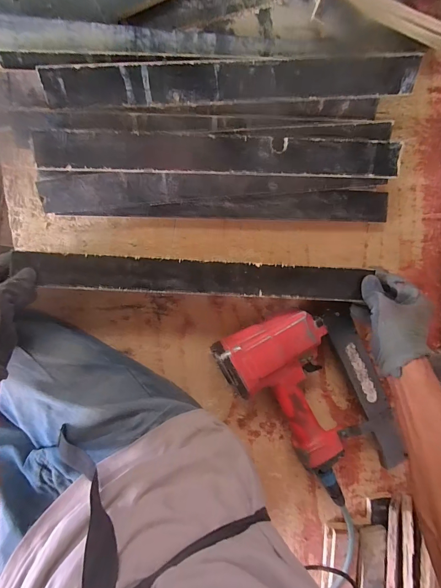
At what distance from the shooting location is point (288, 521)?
1.878 ft

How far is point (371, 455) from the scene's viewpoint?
1.918 ft

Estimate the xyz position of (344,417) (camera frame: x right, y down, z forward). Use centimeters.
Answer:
(21.6, 21.5, 55.6)

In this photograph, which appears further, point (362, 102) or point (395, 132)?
point (395, 132)

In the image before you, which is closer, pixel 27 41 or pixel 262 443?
pixel 27 41

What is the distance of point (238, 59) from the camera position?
41.0 cm

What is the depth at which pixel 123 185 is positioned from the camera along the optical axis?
1.462 ft

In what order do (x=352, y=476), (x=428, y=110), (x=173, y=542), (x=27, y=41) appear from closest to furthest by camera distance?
(x=173, y=542), (x=27, y=41), (x=428, y=110), (x=352, y=476)

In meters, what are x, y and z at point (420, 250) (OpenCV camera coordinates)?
(0.327, -0.071, 0.521)

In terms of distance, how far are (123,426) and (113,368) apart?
0.076 m

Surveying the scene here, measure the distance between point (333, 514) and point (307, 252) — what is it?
1.576 feet

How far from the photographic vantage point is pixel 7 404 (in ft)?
1.449

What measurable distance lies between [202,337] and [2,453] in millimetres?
334

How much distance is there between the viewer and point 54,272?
1.397 feet

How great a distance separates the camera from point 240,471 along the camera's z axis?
0.385 m

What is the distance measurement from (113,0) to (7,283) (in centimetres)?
39.3

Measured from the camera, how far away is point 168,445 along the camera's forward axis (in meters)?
0.411

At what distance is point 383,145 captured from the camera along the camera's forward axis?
444 mm

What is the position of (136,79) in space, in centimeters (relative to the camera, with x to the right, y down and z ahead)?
(-10.9, -27.8, 41.1)

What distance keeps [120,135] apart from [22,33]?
0.173 metres

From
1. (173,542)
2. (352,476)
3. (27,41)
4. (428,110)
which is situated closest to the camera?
(173,542)

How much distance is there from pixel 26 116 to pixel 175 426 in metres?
0.454

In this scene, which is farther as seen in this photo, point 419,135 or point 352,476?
point 352,476
